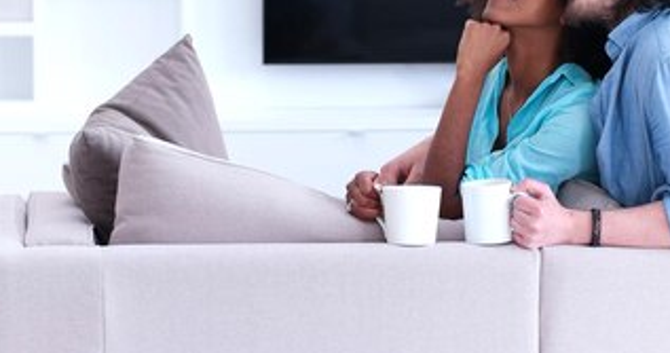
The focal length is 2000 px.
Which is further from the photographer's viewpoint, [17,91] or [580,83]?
[17,91]

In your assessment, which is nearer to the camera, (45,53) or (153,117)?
(153,117)

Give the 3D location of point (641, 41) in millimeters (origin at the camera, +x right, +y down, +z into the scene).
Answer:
(427, -189, 2774)

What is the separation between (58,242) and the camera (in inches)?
104

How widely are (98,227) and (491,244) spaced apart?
63 cm

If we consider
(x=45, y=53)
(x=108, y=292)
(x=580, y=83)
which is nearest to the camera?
(x=108, y=292)

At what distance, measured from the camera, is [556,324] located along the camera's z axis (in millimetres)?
2645

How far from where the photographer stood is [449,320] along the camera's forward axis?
263 cm

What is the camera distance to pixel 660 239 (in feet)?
8.71

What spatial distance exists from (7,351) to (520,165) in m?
0.81

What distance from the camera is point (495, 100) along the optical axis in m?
3.36

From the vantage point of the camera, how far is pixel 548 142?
2912 mm

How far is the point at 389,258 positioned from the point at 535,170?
0.38m

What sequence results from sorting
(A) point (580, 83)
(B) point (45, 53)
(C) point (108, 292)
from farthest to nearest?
(B) point (45, 53) → (A) point (580, 83) → (C) point (108, 292)

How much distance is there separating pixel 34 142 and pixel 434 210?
327cm

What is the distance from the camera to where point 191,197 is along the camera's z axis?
8.76ft

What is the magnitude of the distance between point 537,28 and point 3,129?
2.94m

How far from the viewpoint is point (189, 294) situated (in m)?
2.59

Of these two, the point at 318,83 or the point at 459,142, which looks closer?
the point at 459,142

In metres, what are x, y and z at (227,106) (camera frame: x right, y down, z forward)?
(-0.34, -0.22, 6.23)

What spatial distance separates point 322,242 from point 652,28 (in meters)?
0.56

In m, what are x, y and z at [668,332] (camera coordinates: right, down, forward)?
(0.45, 0.21, 2.66)

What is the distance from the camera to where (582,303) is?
2.64 metres
